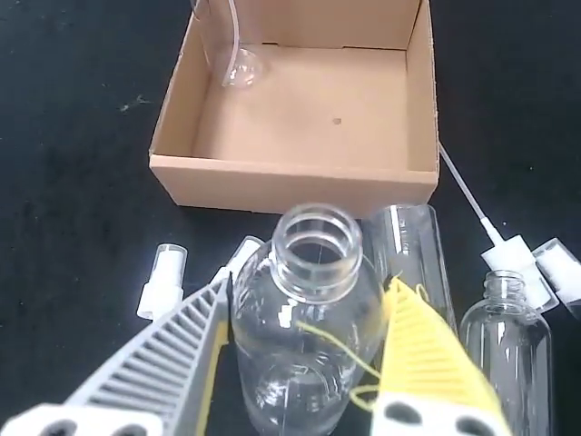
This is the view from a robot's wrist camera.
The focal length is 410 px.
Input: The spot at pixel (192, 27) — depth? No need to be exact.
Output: 28 cm
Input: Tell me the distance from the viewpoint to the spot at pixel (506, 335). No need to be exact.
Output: 21 cm
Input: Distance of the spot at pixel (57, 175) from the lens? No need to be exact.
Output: 29 cm
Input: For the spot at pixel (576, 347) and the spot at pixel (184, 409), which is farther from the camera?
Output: The spot at pixel (576, 347)
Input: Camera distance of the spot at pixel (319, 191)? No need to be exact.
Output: 23 cm
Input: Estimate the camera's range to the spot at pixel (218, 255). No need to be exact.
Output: 26 cm
